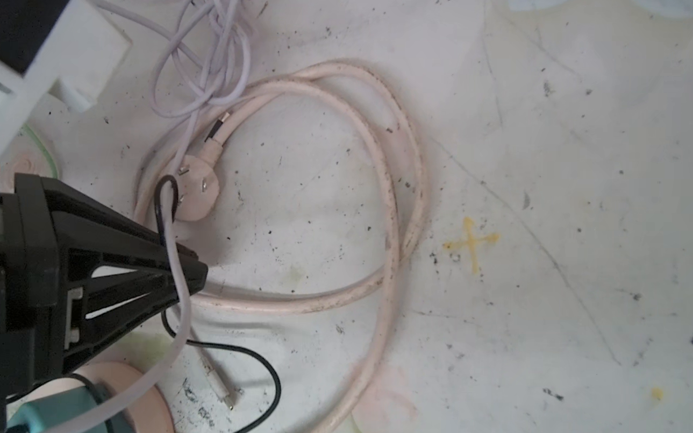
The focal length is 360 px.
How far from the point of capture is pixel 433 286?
194mm

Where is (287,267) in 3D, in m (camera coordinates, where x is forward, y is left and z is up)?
(0.207, 0.035, -0.029)

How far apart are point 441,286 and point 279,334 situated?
0.092m

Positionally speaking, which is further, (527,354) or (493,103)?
(493,103)

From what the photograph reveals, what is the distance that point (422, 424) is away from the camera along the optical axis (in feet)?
0.590

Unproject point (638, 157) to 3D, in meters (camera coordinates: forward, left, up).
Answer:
(0.195, -0.133, 0.023)

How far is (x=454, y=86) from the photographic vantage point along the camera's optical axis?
0.708 feet

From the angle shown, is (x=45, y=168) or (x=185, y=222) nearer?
(x=185, y=222)

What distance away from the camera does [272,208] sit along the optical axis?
0.217 m

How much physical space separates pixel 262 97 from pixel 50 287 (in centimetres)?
15.9

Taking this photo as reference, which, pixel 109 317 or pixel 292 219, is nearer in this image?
pixel 109 317

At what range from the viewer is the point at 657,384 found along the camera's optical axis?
0.566ft

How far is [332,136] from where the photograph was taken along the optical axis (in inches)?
8.69

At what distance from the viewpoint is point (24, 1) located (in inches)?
3.90

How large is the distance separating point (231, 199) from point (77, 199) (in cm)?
8.8

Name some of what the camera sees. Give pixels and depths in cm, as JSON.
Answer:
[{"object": "table", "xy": [569, 201], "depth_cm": 19.4}]

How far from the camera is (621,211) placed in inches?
7.49

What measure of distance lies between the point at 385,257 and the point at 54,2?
15.6 centimetres
